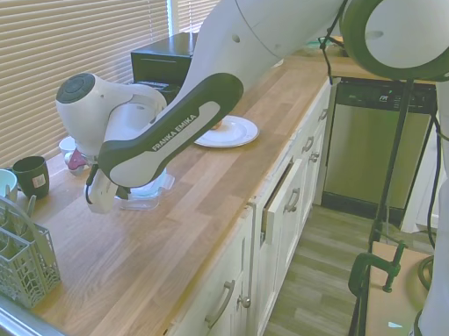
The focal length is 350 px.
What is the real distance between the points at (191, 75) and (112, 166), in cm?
18.0
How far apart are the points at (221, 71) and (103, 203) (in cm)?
36.5
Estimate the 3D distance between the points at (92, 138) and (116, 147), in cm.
10.1
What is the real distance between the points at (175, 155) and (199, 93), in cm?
11.3
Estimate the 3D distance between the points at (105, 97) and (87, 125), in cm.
5.4
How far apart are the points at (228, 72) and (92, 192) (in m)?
0.35
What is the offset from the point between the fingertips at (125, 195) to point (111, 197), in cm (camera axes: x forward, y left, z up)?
-13.1, 0.9, 1.6
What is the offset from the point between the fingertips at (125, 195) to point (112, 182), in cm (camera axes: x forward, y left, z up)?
-13.3, 0.7, 4.8
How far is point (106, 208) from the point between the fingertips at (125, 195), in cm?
14.9
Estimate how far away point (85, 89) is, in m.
0.54
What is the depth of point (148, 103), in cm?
56.1
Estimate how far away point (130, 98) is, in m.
0.56
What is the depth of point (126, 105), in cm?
55.7
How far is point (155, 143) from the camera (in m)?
0.48
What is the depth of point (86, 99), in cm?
53.4
